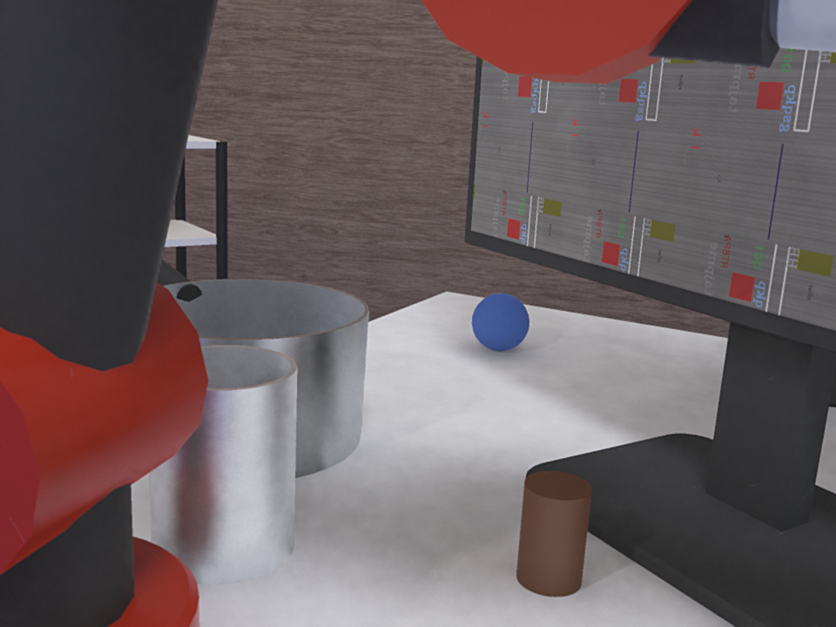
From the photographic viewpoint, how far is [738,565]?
18.09 inches

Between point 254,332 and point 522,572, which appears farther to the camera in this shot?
point 254,332

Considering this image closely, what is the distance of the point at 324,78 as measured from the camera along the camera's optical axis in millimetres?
2839

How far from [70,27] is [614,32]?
6.28 inches

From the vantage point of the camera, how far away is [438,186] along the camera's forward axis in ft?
9.360

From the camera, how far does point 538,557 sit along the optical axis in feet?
1.433

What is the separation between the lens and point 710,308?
51.7cm

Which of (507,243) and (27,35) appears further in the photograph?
(507,243)

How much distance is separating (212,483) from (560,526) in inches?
6.74

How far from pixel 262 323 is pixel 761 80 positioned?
1.311 ft

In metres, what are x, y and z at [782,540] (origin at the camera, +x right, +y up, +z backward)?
(0.205, -0.128, -0.489)

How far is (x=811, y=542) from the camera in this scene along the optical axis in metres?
0.488

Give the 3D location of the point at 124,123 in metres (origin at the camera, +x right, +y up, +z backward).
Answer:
(-0.092, 0.060, -0.273)

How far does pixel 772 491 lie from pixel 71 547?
0.379m

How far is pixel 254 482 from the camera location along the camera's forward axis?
42.8 cm

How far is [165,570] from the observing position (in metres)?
0.381

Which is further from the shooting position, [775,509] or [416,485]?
[416,485]
